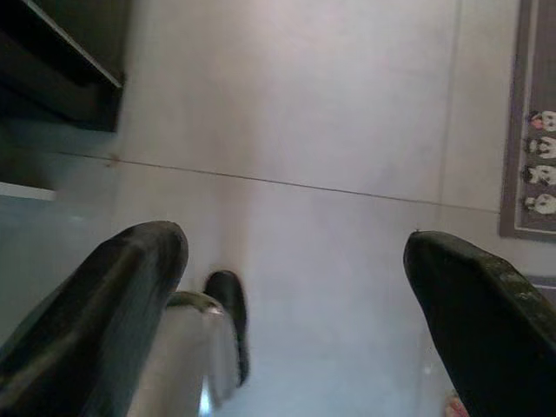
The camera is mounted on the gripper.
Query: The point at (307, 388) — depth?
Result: 24.3 inches.
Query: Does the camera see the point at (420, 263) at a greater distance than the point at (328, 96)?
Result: Nope.
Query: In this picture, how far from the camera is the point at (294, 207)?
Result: 24.6 inches.
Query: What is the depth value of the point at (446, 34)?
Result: 25.9 inches.
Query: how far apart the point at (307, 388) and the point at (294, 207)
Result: 12.7 inches.
